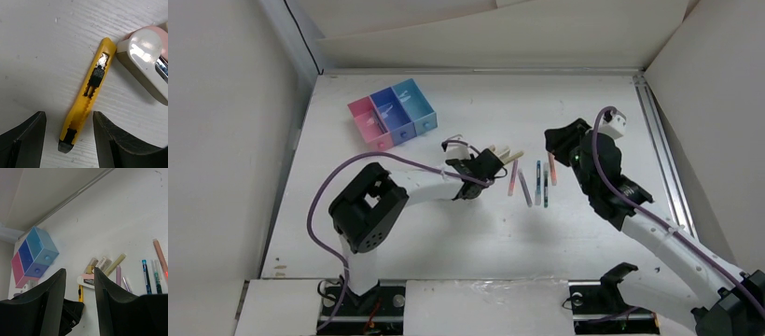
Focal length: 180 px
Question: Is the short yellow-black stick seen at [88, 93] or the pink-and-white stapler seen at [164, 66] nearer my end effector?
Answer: The short yellow-black stick is the closer one.

